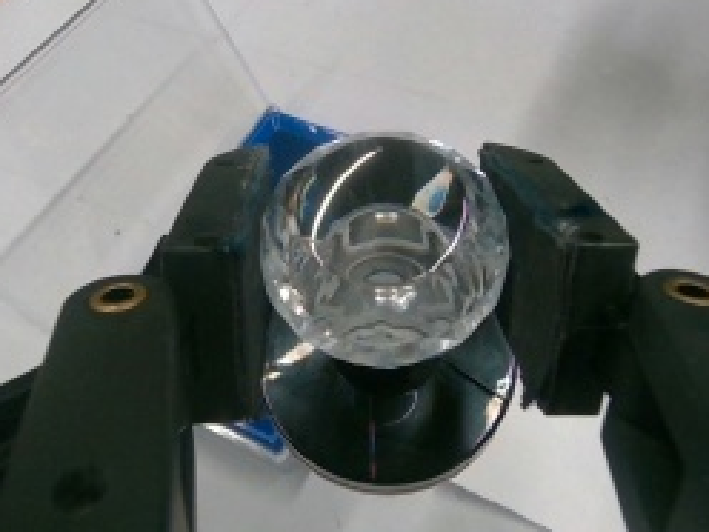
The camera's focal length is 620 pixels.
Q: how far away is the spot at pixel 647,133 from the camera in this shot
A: 28.2 centimeters.
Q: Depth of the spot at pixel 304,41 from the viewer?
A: 33.2 centimeters.
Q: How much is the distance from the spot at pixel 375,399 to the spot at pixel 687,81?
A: 26.9 centimeters.
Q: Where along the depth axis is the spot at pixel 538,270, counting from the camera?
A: 8.7 centimeters.
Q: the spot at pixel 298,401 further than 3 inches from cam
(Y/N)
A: Y.
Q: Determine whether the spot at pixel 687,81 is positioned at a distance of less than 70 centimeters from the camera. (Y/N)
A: Y.
